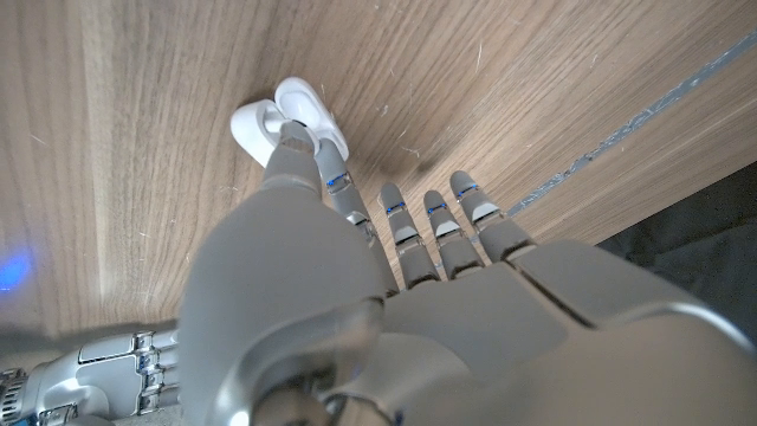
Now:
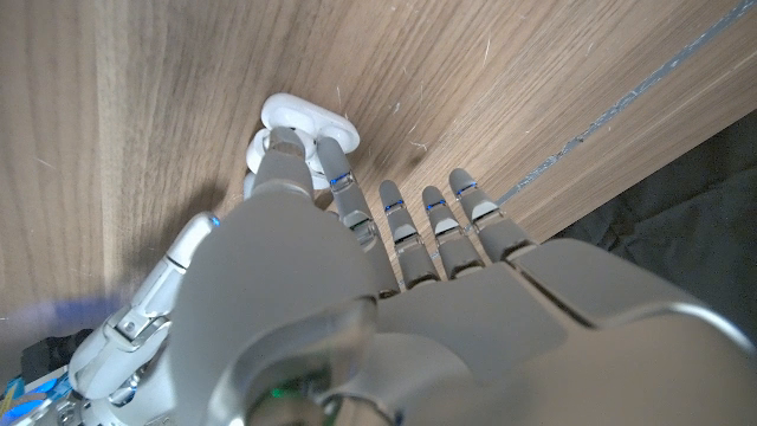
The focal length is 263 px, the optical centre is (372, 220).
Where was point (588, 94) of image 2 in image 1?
[596, 109]
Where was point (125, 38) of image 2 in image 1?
[110, 23]
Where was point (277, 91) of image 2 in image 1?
[260, 85]
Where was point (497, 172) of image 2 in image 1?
[498, 186]
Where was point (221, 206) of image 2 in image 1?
[209, 197]
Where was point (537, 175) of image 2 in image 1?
[543, 193]
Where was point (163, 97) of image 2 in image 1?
[148, 83]
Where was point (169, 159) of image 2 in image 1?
[157, 145]
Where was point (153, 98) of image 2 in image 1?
[138, 84]
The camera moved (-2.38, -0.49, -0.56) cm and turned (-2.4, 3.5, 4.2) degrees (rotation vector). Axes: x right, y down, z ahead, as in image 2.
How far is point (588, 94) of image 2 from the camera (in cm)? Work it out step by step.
Match in image 1: (596, 109)
Lens distortion: small, but non-square pixels can throw off triangulation
Estimated depth: about 22.5 cm
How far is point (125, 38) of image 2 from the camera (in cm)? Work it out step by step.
Match in image 1: (110, 23)
Lens distortion: small, but non-square pixels can throw off triangulation
Estimated depth: about 11.0 cm
